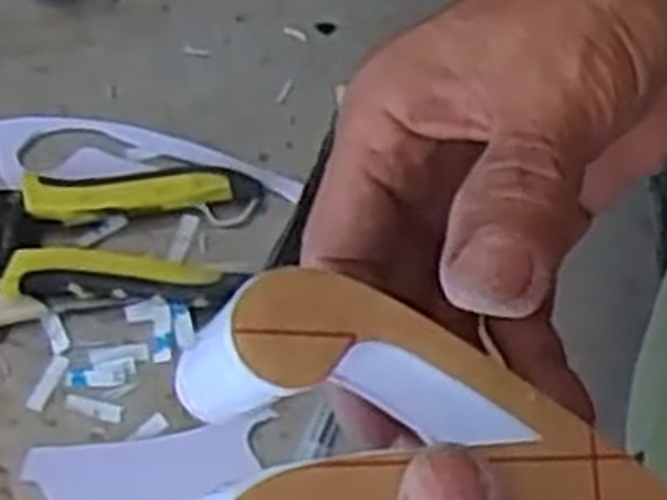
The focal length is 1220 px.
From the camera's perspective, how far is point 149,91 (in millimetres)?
568

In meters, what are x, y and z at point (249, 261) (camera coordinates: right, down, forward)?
(-0.036, 0.005, 0.527)

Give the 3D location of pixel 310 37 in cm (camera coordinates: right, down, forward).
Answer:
(-1.1, -10.1, 57.8)

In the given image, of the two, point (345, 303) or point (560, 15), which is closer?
point (345, 303)

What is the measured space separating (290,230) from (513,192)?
28.4cm

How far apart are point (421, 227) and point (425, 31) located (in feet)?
0.17

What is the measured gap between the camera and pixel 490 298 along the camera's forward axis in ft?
0.77

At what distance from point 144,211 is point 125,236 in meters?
0.01

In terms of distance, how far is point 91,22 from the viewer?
1.928 ft

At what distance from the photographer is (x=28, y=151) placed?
1.832 ft

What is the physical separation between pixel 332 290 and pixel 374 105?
65 mm

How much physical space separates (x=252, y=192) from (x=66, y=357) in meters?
0.11

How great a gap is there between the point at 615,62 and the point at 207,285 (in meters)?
0.28

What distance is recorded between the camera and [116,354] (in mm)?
516

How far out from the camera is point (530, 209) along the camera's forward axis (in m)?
0.24

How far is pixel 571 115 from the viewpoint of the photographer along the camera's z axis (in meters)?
0.26

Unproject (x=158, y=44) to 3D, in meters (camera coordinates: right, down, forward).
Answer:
(-0.082, -0.097, 0.582)

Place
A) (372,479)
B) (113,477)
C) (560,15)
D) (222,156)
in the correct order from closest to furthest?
(372,479) < (560,15) < (113,477) < (222,156)

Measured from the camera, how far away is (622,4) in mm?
270

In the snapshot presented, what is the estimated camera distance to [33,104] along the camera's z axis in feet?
1.87

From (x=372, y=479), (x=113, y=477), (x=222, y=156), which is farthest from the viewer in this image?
(x=222, y=156)

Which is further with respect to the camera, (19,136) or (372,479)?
(19,136)

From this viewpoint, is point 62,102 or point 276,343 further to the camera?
point 62,102
